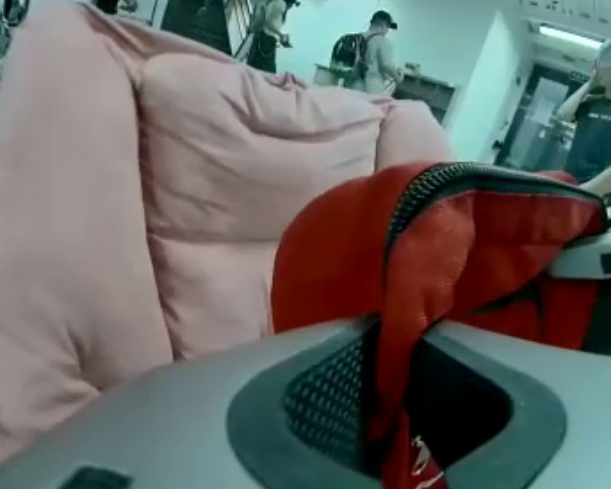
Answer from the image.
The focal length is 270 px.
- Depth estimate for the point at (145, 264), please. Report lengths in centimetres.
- 26.3 centimetres
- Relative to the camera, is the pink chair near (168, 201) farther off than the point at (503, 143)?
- No
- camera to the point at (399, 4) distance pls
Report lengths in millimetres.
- 2637 millimetres
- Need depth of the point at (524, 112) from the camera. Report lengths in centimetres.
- 322.5 centimetres
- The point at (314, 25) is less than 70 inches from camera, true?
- No
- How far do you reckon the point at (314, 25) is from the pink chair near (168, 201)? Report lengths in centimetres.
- 525.6 centimetres
